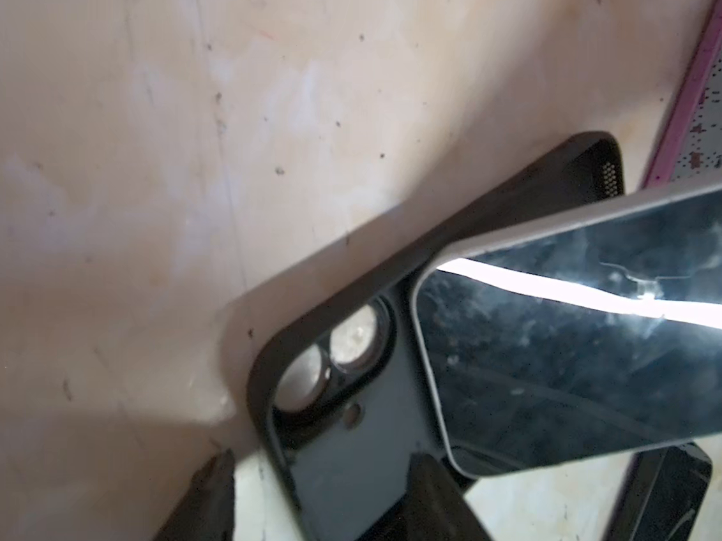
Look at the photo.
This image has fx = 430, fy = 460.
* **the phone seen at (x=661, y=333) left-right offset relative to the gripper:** Right by 0.085 metres
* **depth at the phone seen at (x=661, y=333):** 0.106 metres
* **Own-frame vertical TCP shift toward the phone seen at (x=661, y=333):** Up
